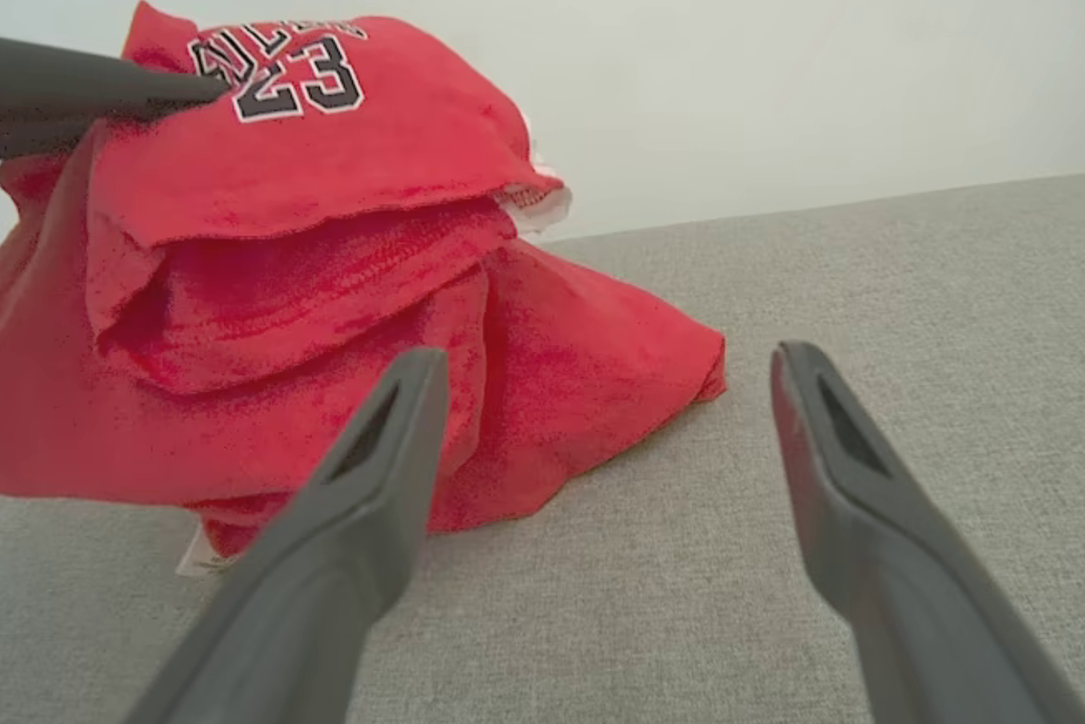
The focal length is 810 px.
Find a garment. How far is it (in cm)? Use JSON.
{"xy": [264, 238], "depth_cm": 20.1}
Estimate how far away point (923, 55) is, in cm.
61.7
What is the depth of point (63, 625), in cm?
28.3
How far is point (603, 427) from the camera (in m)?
0.29
